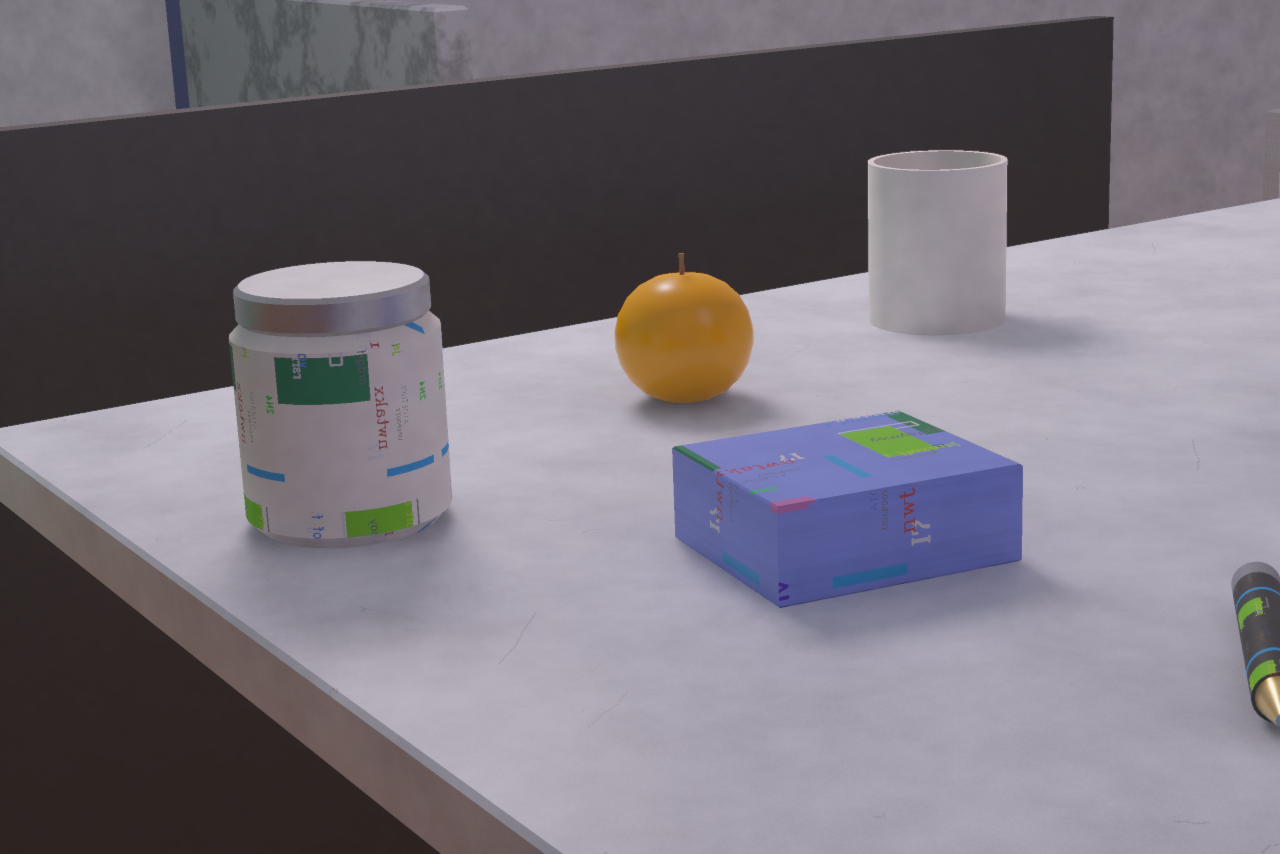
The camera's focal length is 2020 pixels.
Between the jar at (340, 403) and the mug at (937, 242), the distance is 0.43 metres.
From where the picture was taken, the box at (847, 506) is about 0.71 metres away.
As far as I can tell, the jar at (340, 403) is 0.76 metres from the camera.
In camera coordinates, the mug at (937, 242) has a depth of 1.08 metres.
Of the surface at (1230, 87) and the surface at (327, 250), the shallower in depth is the surface at (327, 250).
The distance from the box at (847, 506) to the surface at (636, 198) is 0.74 metres.
The range from the camera to the surface at (501, 554) is 0.77 metres.
